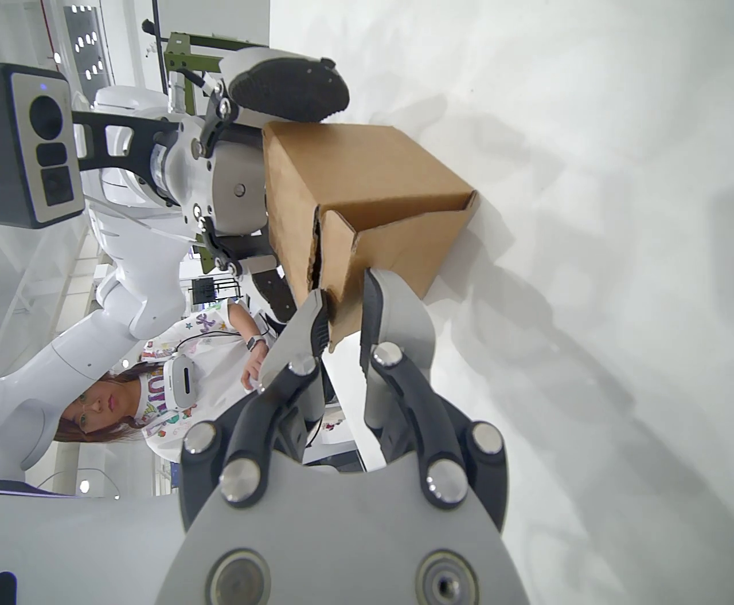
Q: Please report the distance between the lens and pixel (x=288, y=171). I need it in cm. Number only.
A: 12.5
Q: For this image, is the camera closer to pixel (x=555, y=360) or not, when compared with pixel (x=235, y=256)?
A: Yes
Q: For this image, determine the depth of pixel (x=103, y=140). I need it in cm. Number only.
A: 15.9
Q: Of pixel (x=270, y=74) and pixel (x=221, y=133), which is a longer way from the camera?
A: pixel (x=221, y=133)
